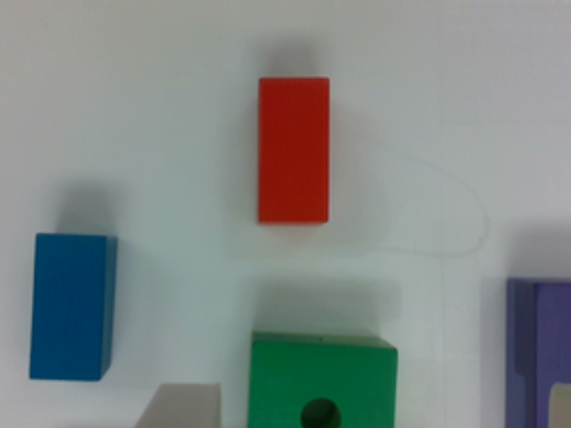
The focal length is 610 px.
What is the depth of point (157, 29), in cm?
27.3
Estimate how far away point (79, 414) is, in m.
0.271
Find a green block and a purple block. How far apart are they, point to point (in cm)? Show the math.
Green block: at (322, 390), depth ≈ 24.1 cm
Purple block: at (537, 310), depth ≈ 24.6 cm
Offset across the image ≈ 9.1 cm
Depth offset = 24.6 - 24.1 = 0.5 cm
Distance = √(offset across the image² + depth offset²) = √(9.1² + 0.5²) = 9.1 cm
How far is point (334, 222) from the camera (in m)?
0.273
